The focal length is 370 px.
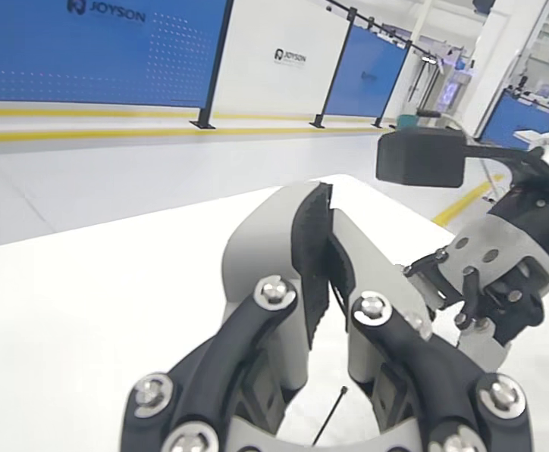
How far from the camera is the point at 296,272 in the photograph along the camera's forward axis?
0.101 m

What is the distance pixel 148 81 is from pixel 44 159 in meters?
0.773

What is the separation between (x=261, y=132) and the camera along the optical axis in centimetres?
285.8

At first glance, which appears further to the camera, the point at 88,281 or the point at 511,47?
the point at 511,47

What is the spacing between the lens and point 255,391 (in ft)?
0.275

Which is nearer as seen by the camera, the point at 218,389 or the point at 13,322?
the point at 218,389

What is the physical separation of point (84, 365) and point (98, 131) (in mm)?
2009

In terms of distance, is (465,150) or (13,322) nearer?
(465,150)

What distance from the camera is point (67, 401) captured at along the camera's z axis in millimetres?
265

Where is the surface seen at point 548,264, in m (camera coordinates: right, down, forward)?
(0.162, 0.024, 0.196)

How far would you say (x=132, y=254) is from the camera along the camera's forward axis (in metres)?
0.410

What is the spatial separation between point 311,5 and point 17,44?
1.962m

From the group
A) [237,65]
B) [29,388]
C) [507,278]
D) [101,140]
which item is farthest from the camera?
[237,65]

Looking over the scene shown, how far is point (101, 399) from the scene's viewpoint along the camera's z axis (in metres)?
0.272

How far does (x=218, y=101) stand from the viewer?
8.601ft

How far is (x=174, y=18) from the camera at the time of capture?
2053mm

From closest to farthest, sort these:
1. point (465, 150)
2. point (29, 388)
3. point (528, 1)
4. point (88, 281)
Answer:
1. point (465, 150)
2. point (29, 388)
3. point (88, 281)
4. point (528, 1)

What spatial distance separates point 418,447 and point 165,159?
2086 mm

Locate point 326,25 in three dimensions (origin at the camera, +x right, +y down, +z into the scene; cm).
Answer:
(41.9, -166.2, 288.4)

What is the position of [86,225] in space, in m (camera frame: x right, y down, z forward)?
(-0.672, -0.004, 1.383)

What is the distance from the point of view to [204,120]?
2546 millimetres

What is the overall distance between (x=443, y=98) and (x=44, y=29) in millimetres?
3974

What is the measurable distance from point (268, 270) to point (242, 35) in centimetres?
270.2
